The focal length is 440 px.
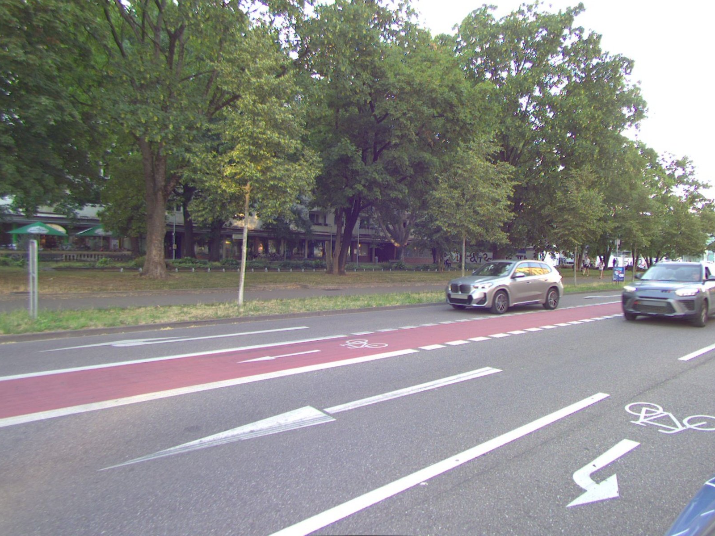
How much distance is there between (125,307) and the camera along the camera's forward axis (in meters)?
12.0

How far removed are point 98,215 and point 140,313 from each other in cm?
1376

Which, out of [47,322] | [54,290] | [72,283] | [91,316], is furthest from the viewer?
[72,283]

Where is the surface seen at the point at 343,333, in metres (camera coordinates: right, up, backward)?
(-0.28, -1.29, -9.06)

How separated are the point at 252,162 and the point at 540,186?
21913 mm

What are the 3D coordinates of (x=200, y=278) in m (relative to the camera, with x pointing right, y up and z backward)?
(-6.43, -0.43, -18.29)

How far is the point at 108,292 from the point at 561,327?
13.3m

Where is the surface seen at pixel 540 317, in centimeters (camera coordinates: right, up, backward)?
(487, -127, -1177)

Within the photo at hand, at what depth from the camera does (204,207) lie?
12792 mm

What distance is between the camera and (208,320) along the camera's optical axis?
1045 cm

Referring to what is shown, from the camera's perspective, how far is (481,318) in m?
11.6

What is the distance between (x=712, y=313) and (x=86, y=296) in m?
17.7

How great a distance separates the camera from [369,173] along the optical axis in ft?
55.9

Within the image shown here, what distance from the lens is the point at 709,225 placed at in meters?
42.7

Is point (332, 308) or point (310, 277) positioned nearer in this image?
point (332, 308)

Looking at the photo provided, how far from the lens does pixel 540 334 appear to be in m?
9.10

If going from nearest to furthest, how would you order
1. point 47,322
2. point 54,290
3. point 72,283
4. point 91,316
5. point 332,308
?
point 47,322 < point 91,316 < point 332,308 < point 54,290 < point 72,283

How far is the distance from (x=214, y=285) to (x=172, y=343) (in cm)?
927

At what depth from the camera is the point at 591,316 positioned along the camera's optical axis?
12.3 m

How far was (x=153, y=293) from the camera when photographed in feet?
49.5

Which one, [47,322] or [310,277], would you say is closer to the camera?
[47,322]

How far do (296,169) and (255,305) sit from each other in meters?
3.83

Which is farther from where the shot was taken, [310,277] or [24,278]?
[310,277]
